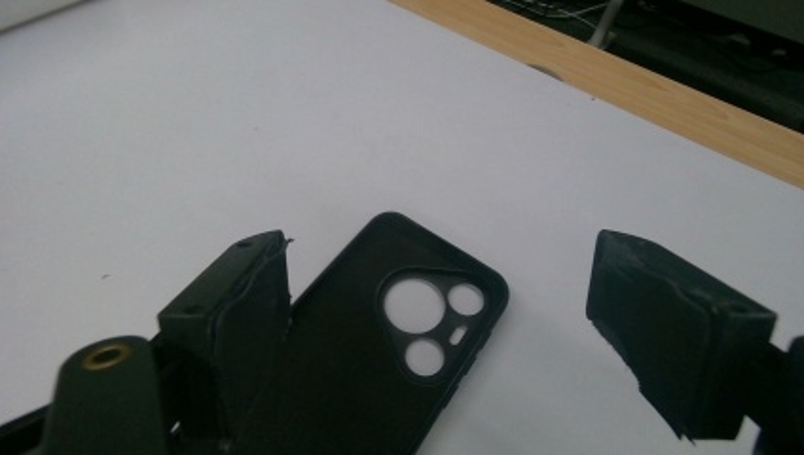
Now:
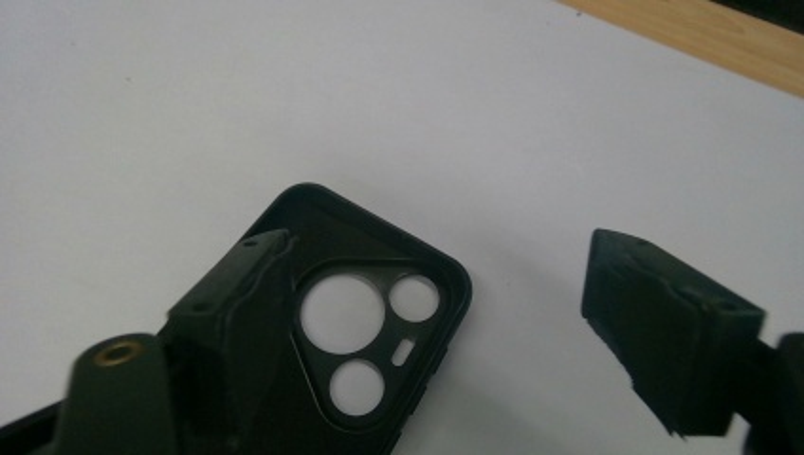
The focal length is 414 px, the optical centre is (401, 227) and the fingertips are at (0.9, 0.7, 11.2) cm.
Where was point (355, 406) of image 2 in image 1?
[423, 369]
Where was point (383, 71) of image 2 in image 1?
[441, 134]
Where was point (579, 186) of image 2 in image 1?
[590, 227]
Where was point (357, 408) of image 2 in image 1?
[425, 370]
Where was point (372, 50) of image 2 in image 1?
[432, 117]
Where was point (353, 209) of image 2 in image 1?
[424, 232]
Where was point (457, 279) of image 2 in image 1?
[498, 288]
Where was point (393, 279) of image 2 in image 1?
[450, 284]
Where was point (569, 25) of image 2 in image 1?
[585, 107]
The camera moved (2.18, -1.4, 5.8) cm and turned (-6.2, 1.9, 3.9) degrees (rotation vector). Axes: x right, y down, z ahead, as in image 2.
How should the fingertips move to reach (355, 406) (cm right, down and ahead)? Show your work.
Match in image 1: (423, 369)
Lens distortion: small
Corrected for the turn = (423, 369) rotated by (6.2, -1.9, -3.9) degrees = (417, 319)
Disparity in y = 319 − 406 = -87 px
Pixels from centre = 319 − 227 = 92 px
Depth = (focal length × move down − pixels from centre × move ahead) ÷ disparity = (414 × (-1.4) − 92 × 5.8) ÷ (-87) = (-579.6 − 533.6) ÷ (-87) = -1113.2 ÷ (-87) = 12.8 cm
Right of the camera = (x − centre x) × depth ÷ focal length = (355 − 401) × 12.8 ÷ 414 = -1.4 cm
Down from the camera = (y − centre y) × depth ÷ focal length = (406 − 227) × 12.8 ÷ 414 = 5.5 cm
Offset = (right, down, depth) − fingertips = (-1.4, 5.5, 12.8) − (0.9, 0.7, 11.2) = (-2.3, 4.8, 1.6) cm
Would closing now pinch that exact spot? no
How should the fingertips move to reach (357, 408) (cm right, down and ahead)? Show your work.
Match in image 1: (425, 370)
Lens distortion: small
Corrected for the turn = (425, 370) rotated by (6.2, -1.9, -3.9) degrees = (419, 320)
Disparity in y = 320 − 408 = -88 px
Pixels from centre = 320 − 227 = 93 px
Depth = (focal length × move down − pixels from centre × move ahead) ÷ disparity = (414 × (-1.4) − 93 × 5.8) ÷ (-88) = (-579.6 − 539.4) ÷ (-88) = -1119 ÷ (-88) = 12.7 cm
Right of the camera = (x − centre x) × depth ÷ focal length = (357 − 401) × 12.7 ÷ 414 = -1.3 cm
Down from the camera = (y − centre y) × depth ÷ focal length = (408 − 227) × 12.7 ÷ 414 = 5.6 cm
Offset = (right, down, depth) − fingertips = (-1.3, 5.6, 12.7) − (0.9, 0.7, 11.2) = (-2.2, 4.9, 1.5) cm
Would closing now pinch that exact spot? no
